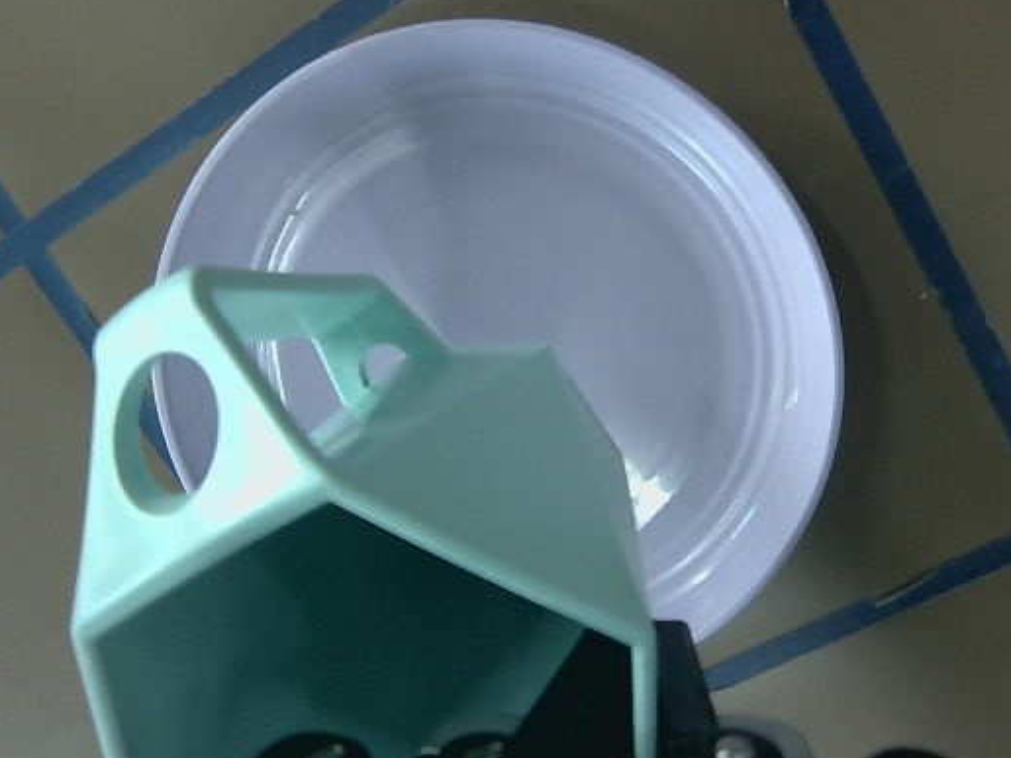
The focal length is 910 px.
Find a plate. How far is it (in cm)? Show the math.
Position in the image: (745, 310)
Edge pixels: (283, 82), (829, 459)
Apparent span = sqrt((829 - 283)^2 + (459 - 82)^2) = 664 px
Actual span ≈ 18.4 cm
Depth = focal length * actual span / apparent span = 910 * 18.4 / 664 = 25.2 cm
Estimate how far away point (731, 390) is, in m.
0.265
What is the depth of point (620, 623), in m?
0.140
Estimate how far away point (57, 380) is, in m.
0.301
